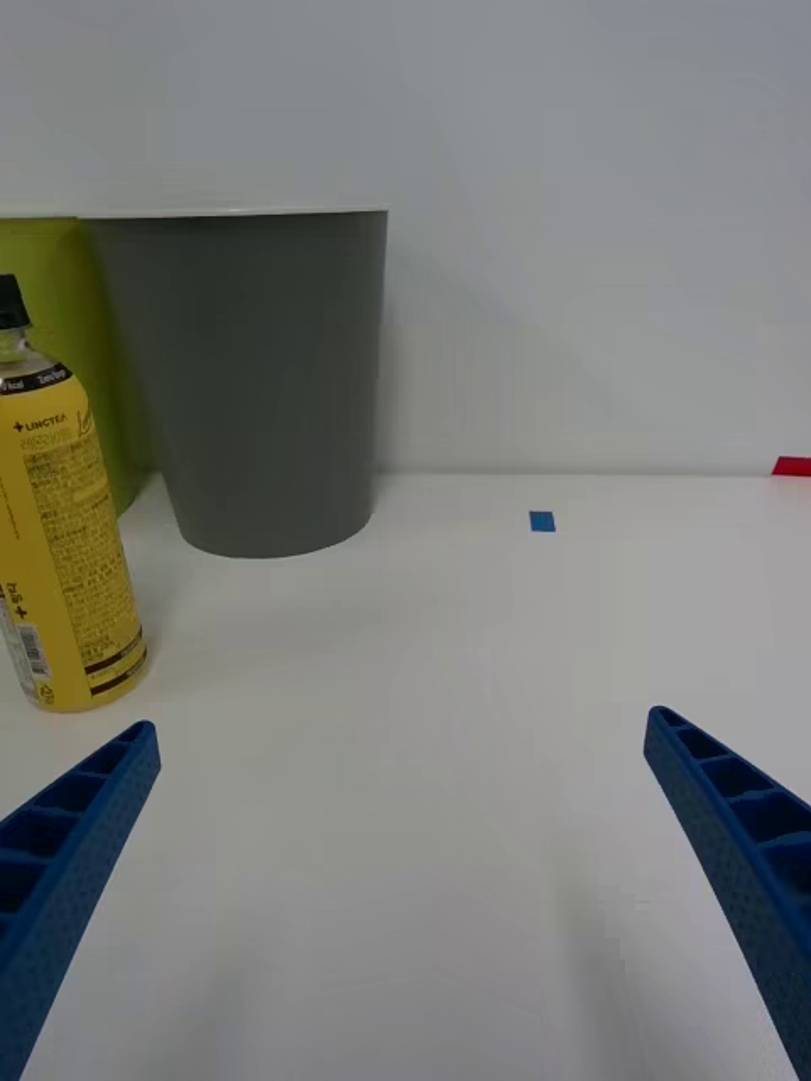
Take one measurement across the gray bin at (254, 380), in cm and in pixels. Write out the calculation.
Real size ~ 22.8 cm
Edge pixels: (234, 215), (244, 557)
Size in pixels = sqrt((244 - 234)**2 + (557 - 215)**2) = 342 px
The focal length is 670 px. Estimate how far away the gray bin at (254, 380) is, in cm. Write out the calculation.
Distance = focal length * real size / size in pixels = 670 * 22.8 / 342 = 44.7 cm
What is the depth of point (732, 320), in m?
0.564
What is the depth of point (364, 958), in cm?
22.4
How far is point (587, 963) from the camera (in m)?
0.222
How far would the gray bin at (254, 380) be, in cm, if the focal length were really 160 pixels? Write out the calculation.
Distance = focal length * real size / size in pixels = 160 * 22.8 / 342 = 10.7 cm
